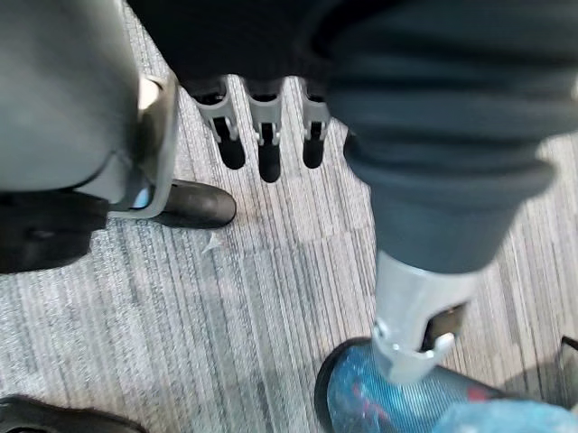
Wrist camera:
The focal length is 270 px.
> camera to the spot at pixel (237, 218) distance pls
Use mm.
431
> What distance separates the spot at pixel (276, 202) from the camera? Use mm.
454
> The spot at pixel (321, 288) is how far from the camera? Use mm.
465
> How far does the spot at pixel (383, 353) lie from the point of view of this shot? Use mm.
130
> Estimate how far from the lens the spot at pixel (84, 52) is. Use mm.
89
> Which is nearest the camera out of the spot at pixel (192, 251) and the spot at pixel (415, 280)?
spot at pixel (415, 280)
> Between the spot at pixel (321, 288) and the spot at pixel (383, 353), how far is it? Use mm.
339
